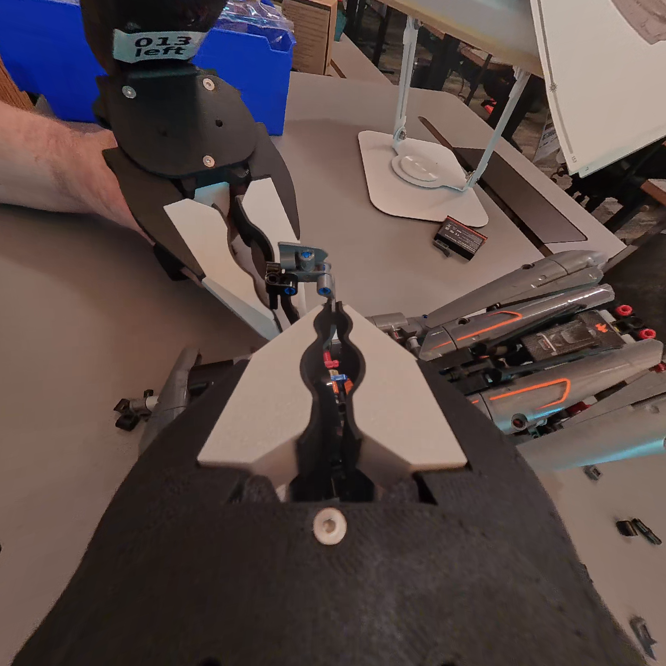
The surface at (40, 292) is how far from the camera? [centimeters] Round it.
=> 21
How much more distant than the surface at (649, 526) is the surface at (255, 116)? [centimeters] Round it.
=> 18
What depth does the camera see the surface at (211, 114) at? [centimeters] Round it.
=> 15
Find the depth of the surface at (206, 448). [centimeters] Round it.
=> 7
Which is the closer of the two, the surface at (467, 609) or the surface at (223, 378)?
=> surface at (467, 609)
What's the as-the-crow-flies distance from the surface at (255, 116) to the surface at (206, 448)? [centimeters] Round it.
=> 45
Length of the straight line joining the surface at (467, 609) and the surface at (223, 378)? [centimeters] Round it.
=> 7
